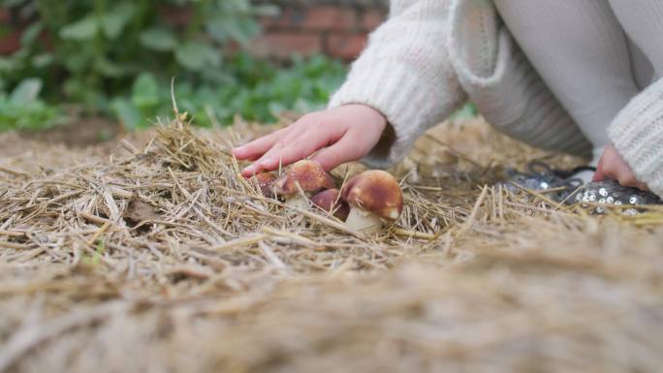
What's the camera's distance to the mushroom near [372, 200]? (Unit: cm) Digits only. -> 78.3
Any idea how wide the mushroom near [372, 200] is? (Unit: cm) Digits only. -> 4.8
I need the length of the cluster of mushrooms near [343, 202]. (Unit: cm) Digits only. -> 12.0
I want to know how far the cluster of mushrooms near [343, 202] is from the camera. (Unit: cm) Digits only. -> 82.0
